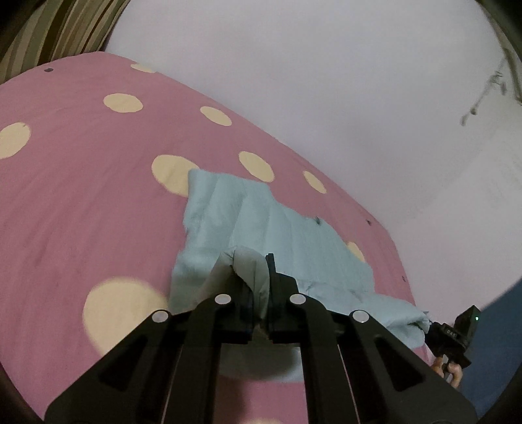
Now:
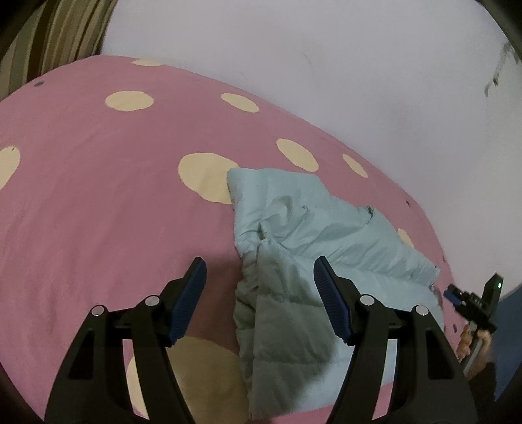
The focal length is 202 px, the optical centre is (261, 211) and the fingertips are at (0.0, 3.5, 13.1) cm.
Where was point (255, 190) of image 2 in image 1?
[206, 188]
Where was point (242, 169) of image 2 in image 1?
[200, 171]
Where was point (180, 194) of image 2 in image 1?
[149, 184]
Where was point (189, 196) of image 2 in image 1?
[155, 186]
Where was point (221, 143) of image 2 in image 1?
[190, 150]
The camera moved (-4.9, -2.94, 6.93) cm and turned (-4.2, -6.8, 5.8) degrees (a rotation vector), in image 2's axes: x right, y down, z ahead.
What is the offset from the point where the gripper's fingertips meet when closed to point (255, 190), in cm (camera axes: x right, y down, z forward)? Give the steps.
In image 1: (206, 188)
Lens distortion: too large to triangulate
Depth: about 23.8 cm
Right of the camera = (x - centre x) * depth / focal length = (255 - 261) * 23.8 / 202 = -0.7 cm
Down from the camera = (y - centre y) * depth / focal length = (190 - 211) * 23.8 / 202 = -2.5 cm
Offset = (right, down, depth) - fingertips = (-0.7, -2.5, 23.8) - (0.0, 3.5, 13.1) = (-0.7, -6.0, 10.7) cm
Between the fingers? no
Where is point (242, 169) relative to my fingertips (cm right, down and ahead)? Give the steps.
In image 1: (200, 171)
Lens distortion: too large to triangulate
Depth: about 25.3 cm
Right of the camera = (x - centre x) * depth / focal length = (242 - 261) * 25.3 / 202 = -2.4 cm
Down from the camera = (y - centre y) * depth / focal length = (169 - 211) * 25.3 / 202 = -5.3 cm
Offset = (right, down, depth) - fingertips = (-2.4, -5.3, 25.3) - (0.0, 3.5, 13.1) = (-2.4, -8.8, 12.2) cm
Between the fingers? no
